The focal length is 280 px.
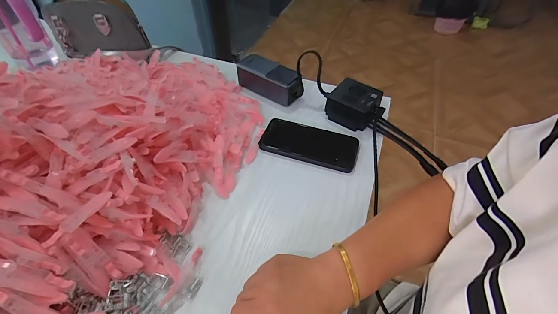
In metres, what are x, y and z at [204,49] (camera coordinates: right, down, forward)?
(-0.473, -0.687, 1.790)

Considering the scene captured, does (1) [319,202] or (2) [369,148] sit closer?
(1) [319,202]

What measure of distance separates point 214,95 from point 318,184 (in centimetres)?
25.6

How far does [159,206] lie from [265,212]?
0.140 metres

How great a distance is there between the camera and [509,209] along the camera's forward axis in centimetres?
22.7

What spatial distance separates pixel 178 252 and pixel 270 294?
148mm

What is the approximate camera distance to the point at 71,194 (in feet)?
1.052

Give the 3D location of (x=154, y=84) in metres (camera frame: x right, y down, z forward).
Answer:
(-0.183, -0.107, 0.412)

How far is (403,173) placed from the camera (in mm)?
1361

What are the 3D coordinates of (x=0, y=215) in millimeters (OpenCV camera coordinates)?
(-282, 59, 284)

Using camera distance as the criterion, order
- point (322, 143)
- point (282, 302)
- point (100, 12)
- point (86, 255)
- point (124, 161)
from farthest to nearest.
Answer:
point (100, 12) → point (322, 143) → point (124, 161) → point (86, 255) → point (282, 302)

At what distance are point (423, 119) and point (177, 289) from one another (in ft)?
6.194

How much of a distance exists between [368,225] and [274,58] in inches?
93.58

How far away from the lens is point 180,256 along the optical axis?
0.355 m

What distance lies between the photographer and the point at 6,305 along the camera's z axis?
0.807 feet

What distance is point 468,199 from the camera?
28.4 centimetres

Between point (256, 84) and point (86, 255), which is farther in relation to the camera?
point (256, 84)

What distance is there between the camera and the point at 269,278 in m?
0.284

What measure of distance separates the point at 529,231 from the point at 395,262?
11.7 cm

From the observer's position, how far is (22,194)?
299mm

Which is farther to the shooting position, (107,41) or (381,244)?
(107,41)

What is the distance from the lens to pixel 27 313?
0.252 metres

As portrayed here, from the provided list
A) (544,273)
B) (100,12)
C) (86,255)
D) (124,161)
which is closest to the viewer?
(544,273)
